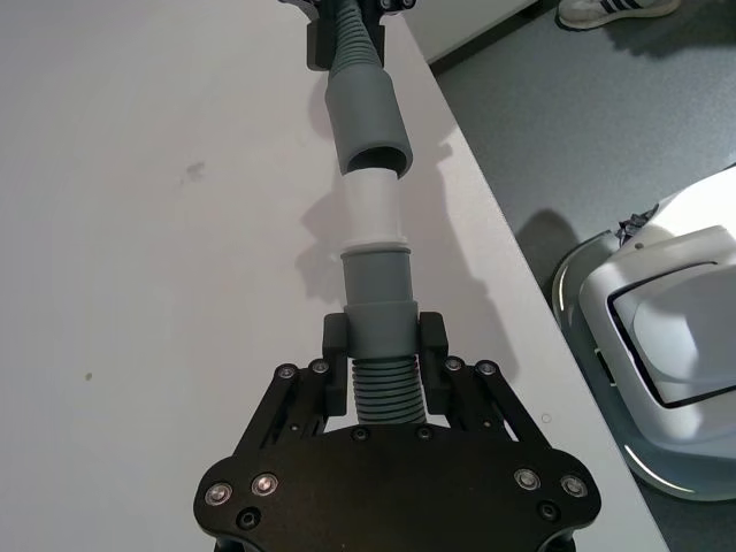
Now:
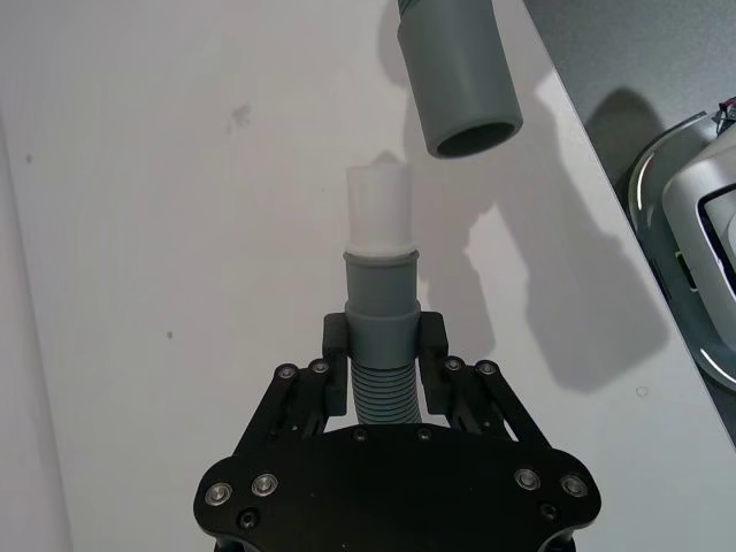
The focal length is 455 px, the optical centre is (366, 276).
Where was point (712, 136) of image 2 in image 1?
[616, 248]
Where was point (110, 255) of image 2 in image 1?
[40, 295]
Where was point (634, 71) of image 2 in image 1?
[551, 194]
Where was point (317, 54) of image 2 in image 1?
[270, 125]
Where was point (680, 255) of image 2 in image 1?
[598, 352]
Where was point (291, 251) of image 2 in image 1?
[227, 292]
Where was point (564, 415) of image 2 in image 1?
hidden
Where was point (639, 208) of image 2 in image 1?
[562, 309]
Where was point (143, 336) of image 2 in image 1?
[58, 378]
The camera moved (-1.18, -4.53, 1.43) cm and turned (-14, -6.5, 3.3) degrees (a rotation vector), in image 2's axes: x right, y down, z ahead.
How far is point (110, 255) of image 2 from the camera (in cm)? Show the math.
In image 1: (40, 295)
Lens distortion: small
With the camera's turn undone = (40, 295) rotated by (14, 6.5, -3.3) degrees = (107, 202)
Disparity in y = 202 - 255 = -53 px
Pixels from centre = 202 - 276 = -74 px
Depth = (focal length * move down - pixels from centre * move ahead) / disparity = (455 * (-4.53) - (-74) * 1.43) / (-53) = (-2061.15 - (-105.82)) / (-53) = -1955.33 / (-53) = 36.9 cm
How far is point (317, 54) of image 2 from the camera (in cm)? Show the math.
In image 1: (270, 125)
Lens distortion: small
With the camera's turn undone = (270, 125) rotated by (14, 6.5, -3.3) degrees = (302, -2)
Disparity in y = -2 - 54 = -56 px
Pixels from centre = -2 - 276 = -278 px
Depth = (focal length * move down - pixels from centre * move ahead) / disparity = (455 * (-4.53) - (-278) * 1.43) / (-56) = (-2061.15 - (-397.54)) / (-56) = -1663.61 / (-56) = 29.7 cm
